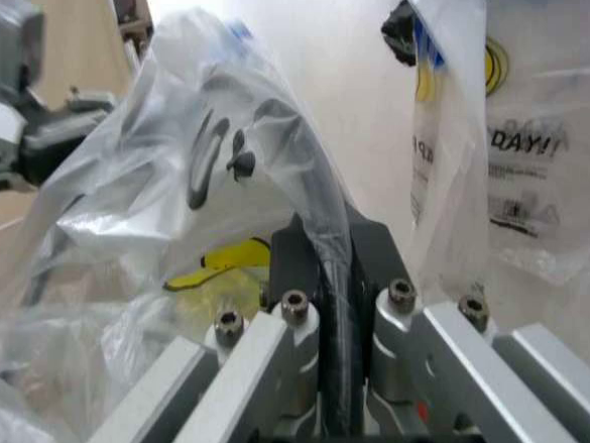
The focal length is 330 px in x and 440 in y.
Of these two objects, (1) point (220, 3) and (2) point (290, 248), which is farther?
(1) point (220, 3)

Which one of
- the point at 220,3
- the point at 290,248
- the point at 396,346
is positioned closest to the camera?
the point at 396,346

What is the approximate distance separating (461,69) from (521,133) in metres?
0.136

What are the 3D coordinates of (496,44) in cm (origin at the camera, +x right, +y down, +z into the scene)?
(20.1, -13.2, 32.8)

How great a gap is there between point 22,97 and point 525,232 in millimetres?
483

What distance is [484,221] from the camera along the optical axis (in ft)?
0.952

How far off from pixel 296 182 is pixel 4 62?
9.40 inches

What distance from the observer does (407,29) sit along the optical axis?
0.380 m

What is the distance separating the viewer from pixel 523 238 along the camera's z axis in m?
0.372

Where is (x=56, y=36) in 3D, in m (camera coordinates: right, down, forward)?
(-1.260, -0.732, 1.681)

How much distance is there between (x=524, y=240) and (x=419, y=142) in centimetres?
14.2

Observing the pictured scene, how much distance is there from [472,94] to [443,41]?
38 millimetres

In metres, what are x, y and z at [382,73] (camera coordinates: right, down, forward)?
(0.113, -0.144, 0.427)

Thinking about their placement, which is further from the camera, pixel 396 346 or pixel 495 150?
pixel 495 150

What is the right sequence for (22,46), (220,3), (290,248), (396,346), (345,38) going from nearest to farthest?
1. (396,346)
2. (290,248)
3. (22,46)
4. (345,38)
5. (220,3)

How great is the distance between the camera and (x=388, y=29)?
39.8 cm

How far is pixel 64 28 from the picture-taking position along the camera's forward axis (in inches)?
66.73

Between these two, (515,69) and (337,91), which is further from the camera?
(337,91)

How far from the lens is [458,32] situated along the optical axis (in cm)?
25.3

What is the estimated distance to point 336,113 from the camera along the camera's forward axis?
0.502 meters

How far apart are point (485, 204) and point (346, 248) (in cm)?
22.7

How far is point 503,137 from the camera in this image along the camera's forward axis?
354 mm

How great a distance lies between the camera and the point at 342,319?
0.099 metres
